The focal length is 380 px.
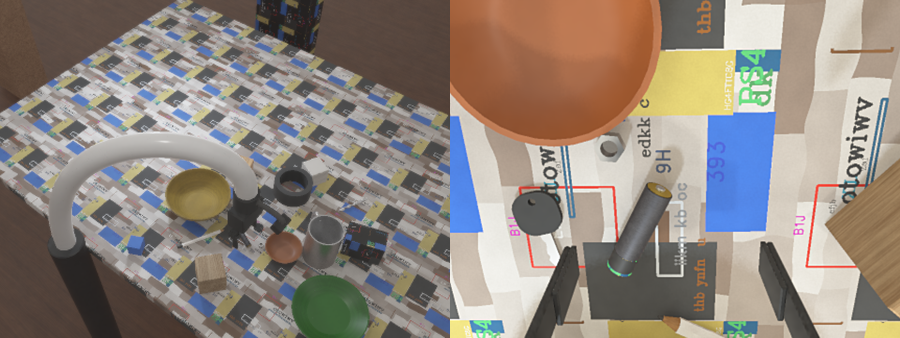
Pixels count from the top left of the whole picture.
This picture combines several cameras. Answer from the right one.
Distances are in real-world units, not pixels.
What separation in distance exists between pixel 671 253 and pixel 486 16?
14.3 centimetres

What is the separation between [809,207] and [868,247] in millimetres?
37

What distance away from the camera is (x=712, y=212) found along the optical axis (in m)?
0.196

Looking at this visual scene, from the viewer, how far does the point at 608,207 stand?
19.5cm

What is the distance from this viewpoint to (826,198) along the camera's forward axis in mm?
193

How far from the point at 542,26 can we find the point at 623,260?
4.55 inches

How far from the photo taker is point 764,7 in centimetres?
16.2

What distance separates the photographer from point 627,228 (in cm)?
18.7

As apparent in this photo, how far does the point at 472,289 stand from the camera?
0.213m

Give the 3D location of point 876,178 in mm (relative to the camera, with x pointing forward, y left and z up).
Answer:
(189, -100, -4)

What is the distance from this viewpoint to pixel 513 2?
15.7 centimetres

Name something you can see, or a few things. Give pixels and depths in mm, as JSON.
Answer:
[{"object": "battery", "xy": [638, 229], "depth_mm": 184}, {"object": "key", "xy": [539, 218], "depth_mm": 194}, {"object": "bowl", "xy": [544, 62], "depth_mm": 166}, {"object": "nut", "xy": [606, 154], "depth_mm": 181}]

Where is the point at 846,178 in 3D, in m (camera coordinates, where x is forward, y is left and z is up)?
(0.189, -0.085, -0.004)

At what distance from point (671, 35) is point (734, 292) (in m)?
0.141

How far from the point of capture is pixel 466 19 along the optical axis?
15.3 centimetres
